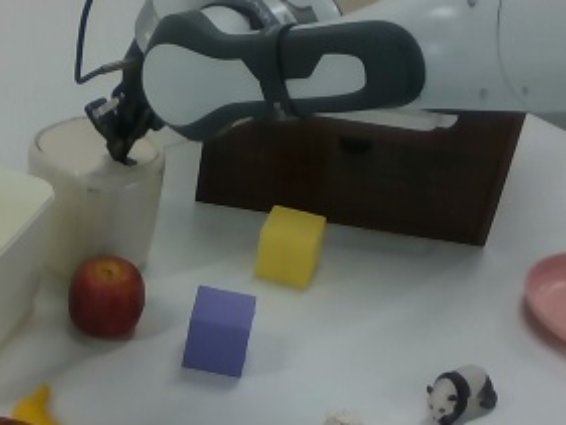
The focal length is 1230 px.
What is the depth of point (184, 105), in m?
0.936
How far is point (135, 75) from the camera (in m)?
1.126
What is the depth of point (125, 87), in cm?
114.4
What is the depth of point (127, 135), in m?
1.216
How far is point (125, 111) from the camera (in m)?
1.167
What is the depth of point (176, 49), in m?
0.928
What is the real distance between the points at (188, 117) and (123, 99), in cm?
21.9
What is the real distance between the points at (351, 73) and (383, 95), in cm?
2.7
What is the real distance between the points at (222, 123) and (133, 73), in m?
0.214
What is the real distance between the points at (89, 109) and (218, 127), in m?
0.253
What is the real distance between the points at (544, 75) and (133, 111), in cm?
48.9
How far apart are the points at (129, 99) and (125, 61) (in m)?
0.036
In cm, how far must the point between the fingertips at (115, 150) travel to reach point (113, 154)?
1.5
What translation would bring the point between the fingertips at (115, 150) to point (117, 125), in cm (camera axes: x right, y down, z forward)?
0.2, -1.9, -5.1
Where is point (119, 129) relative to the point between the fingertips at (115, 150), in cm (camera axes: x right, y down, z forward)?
0.4, -1.5, -5.3
